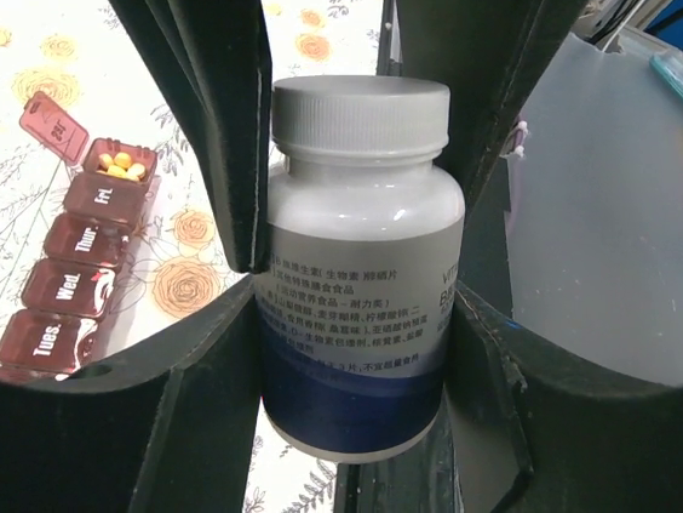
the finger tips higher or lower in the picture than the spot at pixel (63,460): Higher
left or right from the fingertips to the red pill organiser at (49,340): Left
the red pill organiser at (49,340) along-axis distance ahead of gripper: 2.1 cm
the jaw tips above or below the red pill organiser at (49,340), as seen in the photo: Above
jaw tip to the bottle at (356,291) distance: 5.5 cm
